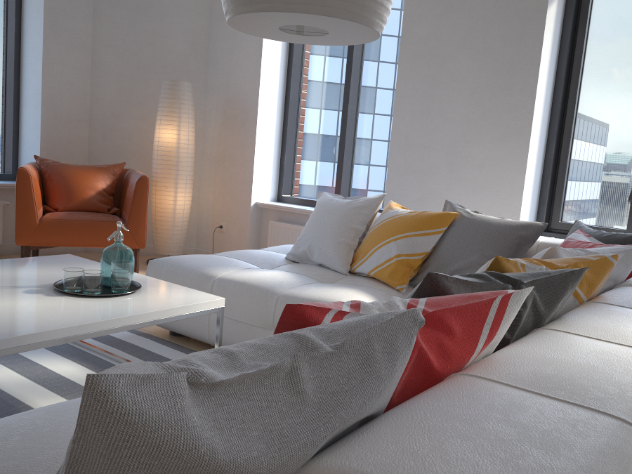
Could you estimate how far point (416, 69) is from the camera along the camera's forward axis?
171 inches

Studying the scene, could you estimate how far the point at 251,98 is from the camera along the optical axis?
208 inches

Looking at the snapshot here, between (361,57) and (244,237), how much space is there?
1.81 meters

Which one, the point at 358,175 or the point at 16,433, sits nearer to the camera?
the point at 16,433

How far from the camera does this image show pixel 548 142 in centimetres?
418

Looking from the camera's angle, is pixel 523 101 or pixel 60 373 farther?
pixel 523 101

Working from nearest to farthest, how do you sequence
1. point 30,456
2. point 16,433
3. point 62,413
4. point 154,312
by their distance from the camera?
point 30,456
point 16,433
point 62,413
point 154,312

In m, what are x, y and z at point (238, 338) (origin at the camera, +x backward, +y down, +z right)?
(-2.95, 0.48, -0.37)

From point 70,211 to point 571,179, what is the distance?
11.6 feet

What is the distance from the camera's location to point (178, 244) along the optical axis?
530 cm

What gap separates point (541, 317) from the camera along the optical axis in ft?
4.45

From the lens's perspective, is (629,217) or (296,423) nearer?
(296,423)

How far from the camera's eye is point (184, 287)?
2.59 metres

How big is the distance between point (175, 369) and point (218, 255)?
2971 millimetres

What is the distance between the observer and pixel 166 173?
5129mm

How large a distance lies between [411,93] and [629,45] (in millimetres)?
1400

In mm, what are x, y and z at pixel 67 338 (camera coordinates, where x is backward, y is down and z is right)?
(-1923, 314, -772)

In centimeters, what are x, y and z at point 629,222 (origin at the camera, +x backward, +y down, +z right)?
(-398, -9, 200)

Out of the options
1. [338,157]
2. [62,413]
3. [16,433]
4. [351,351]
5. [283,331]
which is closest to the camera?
[351,351]

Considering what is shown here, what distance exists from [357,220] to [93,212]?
225 cm

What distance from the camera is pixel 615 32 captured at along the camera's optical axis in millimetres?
4020

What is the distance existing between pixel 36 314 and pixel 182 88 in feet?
11.2

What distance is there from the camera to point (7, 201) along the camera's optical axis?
5083 millimetres
